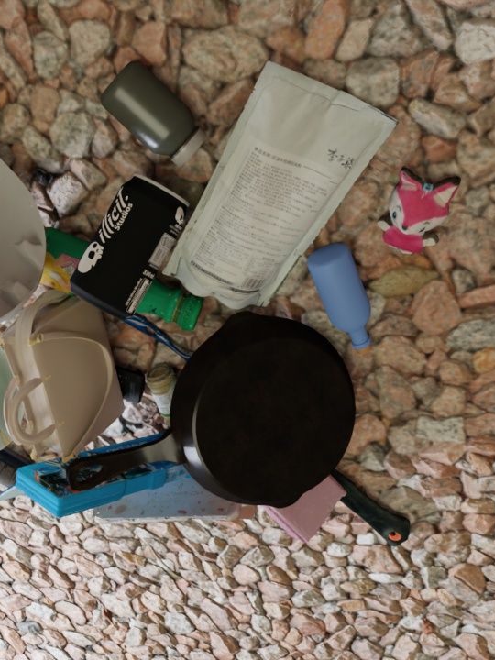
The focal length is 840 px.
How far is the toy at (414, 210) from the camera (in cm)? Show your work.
Opposite edges: (445, 178), (415, 253)
Actual size ~ 8.1 cm
Apparent size = sqrt((445 - 415)**2 + (253 - 178)**2) = 81 px
Depth = focal length * actual size / apparent size = 840 * 8.1 / 81 = 84.0 cm
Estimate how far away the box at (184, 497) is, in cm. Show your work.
Opposite edges: (93, 512), (256, 506)
Actual size ~ 22.9 cm
Apparent size = sqrt((256 - 93)**2 + (512 - 506)**2) = 163 px
Depth = focal length * actual size / apparent size = 840 * 22.9 / 163 = 118.0 cm
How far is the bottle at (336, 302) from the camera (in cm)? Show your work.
Opposite edges: (323, 246), (362, 350)
Actual size ~ 12.3 cm
Apparent size = sqrt((362 - 323)**2 + (350 - 246)**2) = 111 px
Depth = focal length * actual size / apparent size = 840 * 12.3 / 111 = 93.1 cm
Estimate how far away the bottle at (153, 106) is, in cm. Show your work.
Opposite edges: (115, 76), (194, 154)
Actual size ~ 11.4 cm
Apparent size = sqrt((194 - 115)**2 + (154 - 76)**2) = 111 px
Depth = focal length * actual size / apparent size = 840 * 11.4 / 111 = 86.3 cm
